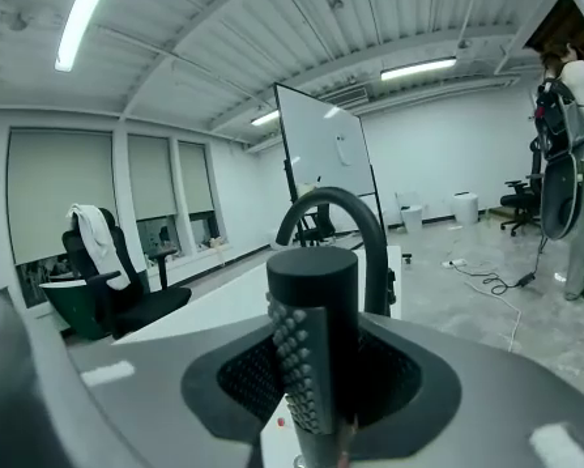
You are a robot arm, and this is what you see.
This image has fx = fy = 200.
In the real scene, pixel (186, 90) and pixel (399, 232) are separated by 4.3 m, point to point.
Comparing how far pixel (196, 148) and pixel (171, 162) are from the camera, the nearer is pixel (171, 162).
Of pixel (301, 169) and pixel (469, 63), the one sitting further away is pixel (469, 63).
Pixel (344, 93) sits 3.0 m from the camera.
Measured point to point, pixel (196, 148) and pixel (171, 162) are 0.8 m apart.
